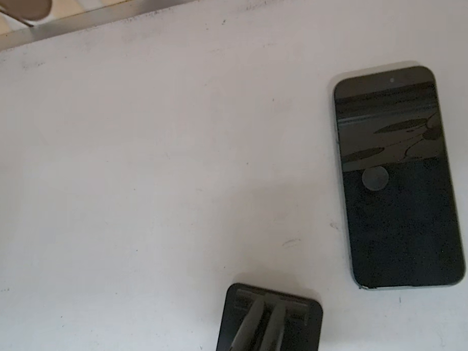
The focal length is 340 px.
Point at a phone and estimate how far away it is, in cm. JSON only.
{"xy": [401, 213], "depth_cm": 24.0}
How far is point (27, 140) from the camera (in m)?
0.330
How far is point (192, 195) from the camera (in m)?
0.282
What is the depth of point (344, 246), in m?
0.250
